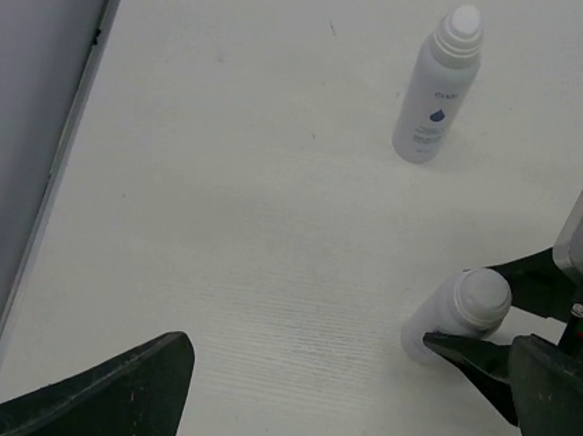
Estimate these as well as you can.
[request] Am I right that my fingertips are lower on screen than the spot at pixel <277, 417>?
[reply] No.
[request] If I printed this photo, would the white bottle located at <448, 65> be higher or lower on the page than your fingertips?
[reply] In the photo, the white bottle located at <448, 65> appears higher than the fingertips.
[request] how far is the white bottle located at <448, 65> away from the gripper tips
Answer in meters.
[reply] It measures 0.260 meters.
